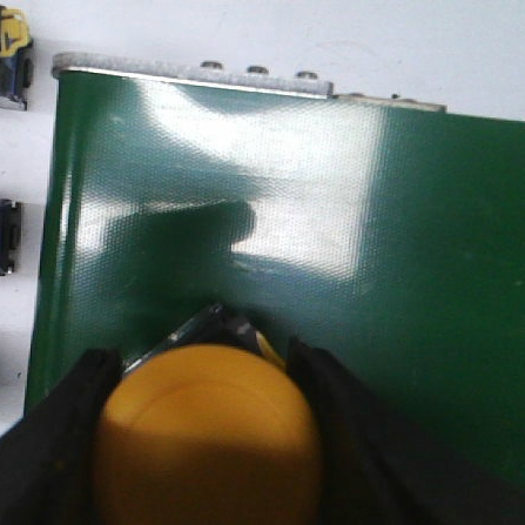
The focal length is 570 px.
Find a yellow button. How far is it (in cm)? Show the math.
Location: (210, 451)
Edges: (95, 453), (320, 453)
Size in the image = 320 - 95 = 225 px
Actual size: about 3.8 cm
Distance from the camera = focal length * actual size / size in the image = 570 * 3.8 / 225 = 9.6 cm
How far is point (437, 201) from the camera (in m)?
0.16
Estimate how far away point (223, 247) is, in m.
0.16
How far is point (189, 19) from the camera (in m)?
0.23
